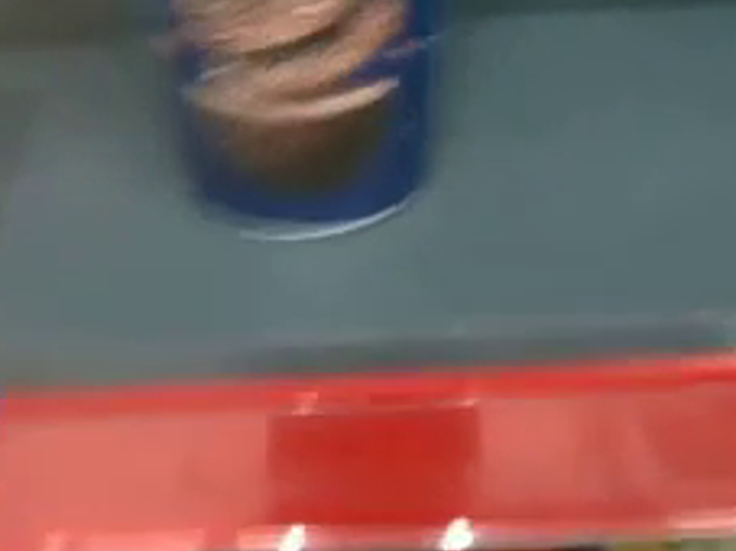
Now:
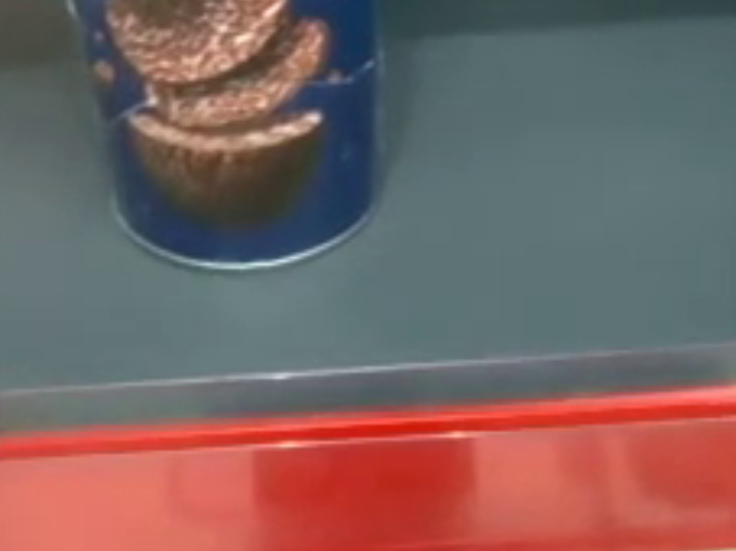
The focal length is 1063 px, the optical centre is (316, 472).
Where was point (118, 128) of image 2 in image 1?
[184, 96]
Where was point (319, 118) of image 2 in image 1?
[395, 84]
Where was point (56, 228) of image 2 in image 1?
[116, 198]
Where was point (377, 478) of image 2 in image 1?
[432, 440]
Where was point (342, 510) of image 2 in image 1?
[396, 471]
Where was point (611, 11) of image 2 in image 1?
out of view
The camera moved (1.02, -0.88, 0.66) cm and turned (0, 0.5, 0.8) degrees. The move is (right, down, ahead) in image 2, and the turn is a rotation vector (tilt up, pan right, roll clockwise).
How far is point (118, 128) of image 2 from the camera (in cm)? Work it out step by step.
Same point in image 1: (184, 96)
Lens distortion: small
With the camera's turn undone = (184, 96) rotated by (0, -0.5, -0.8) degrees = (169, 98)
Parallax in x = 169 - 118 = 51 px
Pixels from centre = 169 - 316 = -147 px
Depth = (focal length · move right - pixels from centre · move ahead) / parallax = (1063 · 1.02 - (-147) · 0.66) / 51 = (1084.26 - (-97.02)) / 51 = 1181.28 / 51 = 23.2 cm
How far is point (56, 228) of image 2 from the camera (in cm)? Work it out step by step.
Same point in image 1: (116, 198)
Lens distortion: small
With the camera's turn undone = (116, 198) rotated by (0, -0.5, -0.8) degrees = (103, 200)
Parallax in x = 103 - 56 = 47 px
Pixels from centre = 103 - 316 = -213 px
Depth = (focal length · move right - pixels from centre · move ahead) / parallax = (1063 · 1.02 - (-213) · 0.66) / 47 = (1084.26 - (-140.58)) / 47 = 1224.84 / 47 = 26.1 cm
